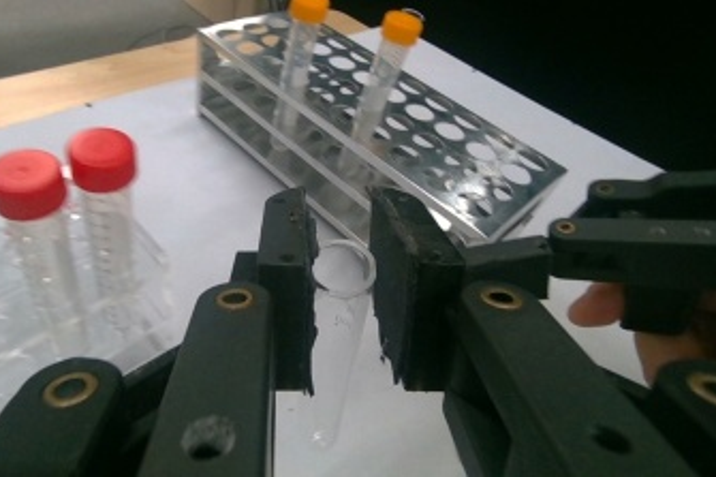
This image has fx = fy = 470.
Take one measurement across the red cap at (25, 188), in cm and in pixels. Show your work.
Actual span ≈ 2.1 cm
Opposite edges: (25, 150), (25, 219)
Span in pixels = 219 - 150 = 69 px
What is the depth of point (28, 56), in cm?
168.7
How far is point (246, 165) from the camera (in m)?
0.35
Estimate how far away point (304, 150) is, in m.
0.30
